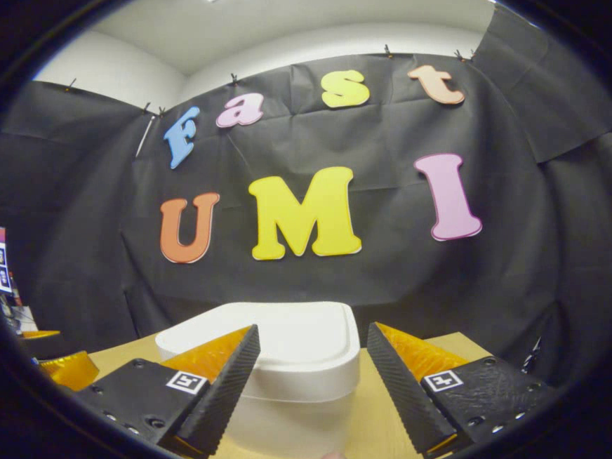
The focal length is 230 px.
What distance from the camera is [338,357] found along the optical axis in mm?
146

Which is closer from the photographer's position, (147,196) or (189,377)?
(189,377)

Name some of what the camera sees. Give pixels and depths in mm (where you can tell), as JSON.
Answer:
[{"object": "lid", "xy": [283, 339]}, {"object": "bin", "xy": [283, 384], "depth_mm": 128}]

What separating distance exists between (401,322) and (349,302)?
0.576 feet

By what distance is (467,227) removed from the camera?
0.52m

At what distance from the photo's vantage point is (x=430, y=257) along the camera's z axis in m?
0.55

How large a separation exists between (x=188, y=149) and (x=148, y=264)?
622mm

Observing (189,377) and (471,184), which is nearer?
(189,377)

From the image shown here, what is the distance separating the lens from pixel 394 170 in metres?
0.62

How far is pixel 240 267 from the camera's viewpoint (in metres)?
0.72

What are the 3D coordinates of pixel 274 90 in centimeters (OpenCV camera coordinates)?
(-14.6, -68.4, 79.1)

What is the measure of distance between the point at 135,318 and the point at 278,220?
0.95m

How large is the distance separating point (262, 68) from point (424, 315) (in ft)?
5.26

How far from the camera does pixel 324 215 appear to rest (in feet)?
2.21

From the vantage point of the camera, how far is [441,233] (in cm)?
54.3

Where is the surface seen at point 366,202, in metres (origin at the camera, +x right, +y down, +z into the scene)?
(0.180, -0.091, 0.639)

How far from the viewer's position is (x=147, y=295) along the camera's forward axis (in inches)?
31.42

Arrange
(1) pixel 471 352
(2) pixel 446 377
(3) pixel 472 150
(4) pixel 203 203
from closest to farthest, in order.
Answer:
(2) pixel 446 377 < (1) pixel 471 352 < (3) pixel 472 150 < (4) pixel 203 203
